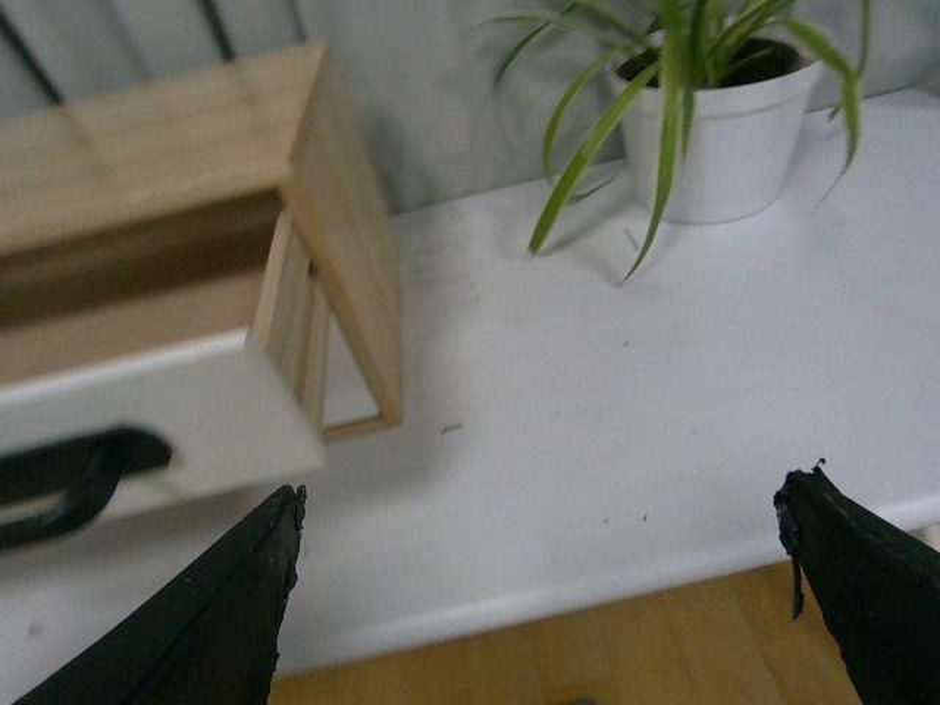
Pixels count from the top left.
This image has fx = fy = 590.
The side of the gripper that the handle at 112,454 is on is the left.
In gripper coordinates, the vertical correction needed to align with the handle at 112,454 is 77 millimetres down.
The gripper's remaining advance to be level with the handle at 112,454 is 103 millimetres.
